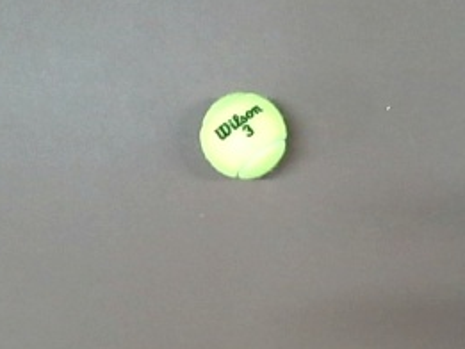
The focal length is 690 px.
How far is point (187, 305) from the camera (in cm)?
62.1
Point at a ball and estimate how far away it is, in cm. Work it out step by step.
Location: (241, 129)
Opposite edges: (200, 136), (285, 136)
Size in the image = 285 - 200 = 85 px
Physical size: about 6.7 cm
Distance from the camera = focal length * physical size / size in the image = 690 * 6.7 / 85 = 54.4 cm
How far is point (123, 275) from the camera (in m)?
0.62
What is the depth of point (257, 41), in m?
0.57
